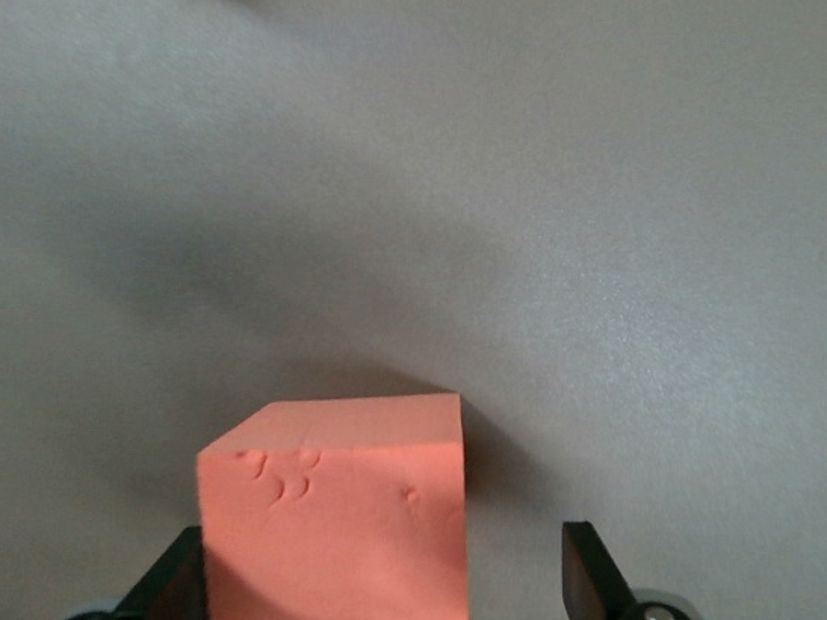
Query: How far does the orange block at <339, 542> sit from the gripper fingertips, in millimetres?
Result: 38 mm
